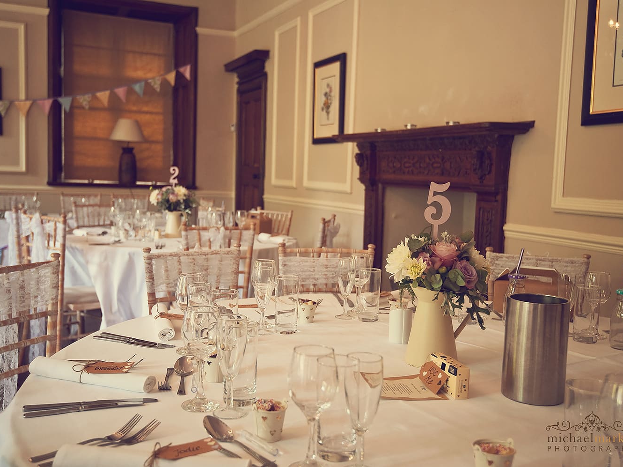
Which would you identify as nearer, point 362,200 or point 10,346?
point 10,346

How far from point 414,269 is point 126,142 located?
714 cm

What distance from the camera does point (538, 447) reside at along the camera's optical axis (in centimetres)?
106

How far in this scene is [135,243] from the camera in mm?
3769

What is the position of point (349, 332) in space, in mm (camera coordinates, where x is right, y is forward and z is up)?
(116, 1777, -300)

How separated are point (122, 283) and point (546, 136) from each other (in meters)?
2.61

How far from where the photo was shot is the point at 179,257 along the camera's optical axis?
7.65 ft

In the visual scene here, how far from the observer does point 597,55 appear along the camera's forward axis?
308cm

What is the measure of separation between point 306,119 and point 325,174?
70 cm

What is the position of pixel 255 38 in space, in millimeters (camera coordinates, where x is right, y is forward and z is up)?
(-709, 7377, 2460)

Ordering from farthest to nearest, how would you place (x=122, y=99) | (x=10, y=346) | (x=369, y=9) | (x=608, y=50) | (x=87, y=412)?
(x=122, y=99) > (x=369, y=9) > (x=608, y=50) > (x=10, y=346) > (x=87, y=412)

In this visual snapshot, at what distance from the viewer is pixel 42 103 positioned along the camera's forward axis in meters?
6.94

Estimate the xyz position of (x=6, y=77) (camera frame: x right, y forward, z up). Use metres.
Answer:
(-3.57, 6.81, 1.83)

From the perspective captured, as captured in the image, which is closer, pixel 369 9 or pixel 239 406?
pixel 239 406

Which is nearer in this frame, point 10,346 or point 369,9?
point 10,346

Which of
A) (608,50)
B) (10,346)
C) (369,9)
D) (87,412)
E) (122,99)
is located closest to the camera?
(87,412)

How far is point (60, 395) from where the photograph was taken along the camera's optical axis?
4.03 feet

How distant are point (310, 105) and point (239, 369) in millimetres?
5233

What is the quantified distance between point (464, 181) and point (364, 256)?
1644 mm

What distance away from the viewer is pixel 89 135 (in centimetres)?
767

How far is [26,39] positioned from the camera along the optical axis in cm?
685

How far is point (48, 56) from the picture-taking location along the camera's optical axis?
699 centimetres

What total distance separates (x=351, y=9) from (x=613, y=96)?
295 centimetres
